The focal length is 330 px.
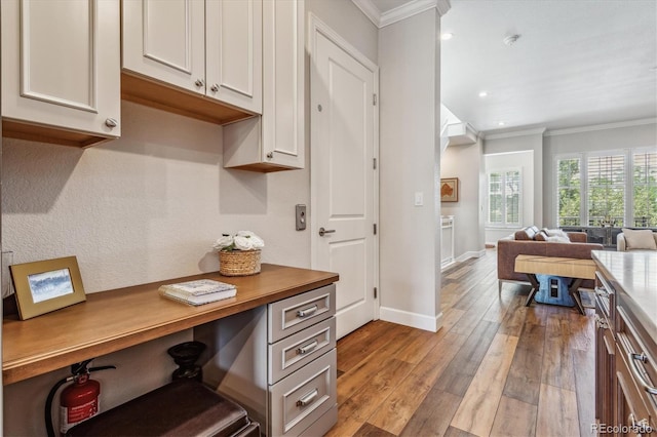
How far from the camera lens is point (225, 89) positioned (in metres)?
1.36

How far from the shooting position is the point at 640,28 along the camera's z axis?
3.32 meters

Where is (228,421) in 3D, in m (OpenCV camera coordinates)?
(-0.31, 0.64, 1.02)

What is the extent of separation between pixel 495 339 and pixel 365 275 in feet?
3.84

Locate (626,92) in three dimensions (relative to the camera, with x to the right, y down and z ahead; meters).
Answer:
(4.78, -2.02, 5.22)

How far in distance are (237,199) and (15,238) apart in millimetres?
906

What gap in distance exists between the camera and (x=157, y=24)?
1.13 meters

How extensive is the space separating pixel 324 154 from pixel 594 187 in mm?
7902

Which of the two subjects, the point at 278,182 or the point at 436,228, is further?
the point at 436,228

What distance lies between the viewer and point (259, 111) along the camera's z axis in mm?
1512

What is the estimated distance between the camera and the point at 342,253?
2.62 meters

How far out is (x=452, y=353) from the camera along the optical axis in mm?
2404

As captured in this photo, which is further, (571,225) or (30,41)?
(571,225)

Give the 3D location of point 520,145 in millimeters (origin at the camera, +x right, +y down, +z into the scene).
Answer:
(4566, -1741, 7723)

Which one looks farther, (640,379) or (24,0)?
(24,0)

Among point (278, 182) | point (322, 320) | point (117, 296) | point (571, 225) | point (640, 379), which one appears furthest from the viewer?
point (571, 225)

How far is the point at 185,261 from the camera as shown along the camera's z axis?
60.9 inches

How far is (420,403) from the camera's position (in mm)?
1778

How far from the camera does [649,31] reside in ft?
11.0

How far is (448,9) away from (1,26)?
3165mm

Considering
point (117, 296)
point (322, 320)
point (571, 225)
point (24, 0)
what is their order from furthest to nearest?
point (571, 225) → point (322, 320) → point (117, 296) → point (24, 0)

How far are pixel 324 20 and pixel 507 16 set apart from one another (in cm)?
191

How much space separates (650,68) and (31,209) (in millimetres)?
6444
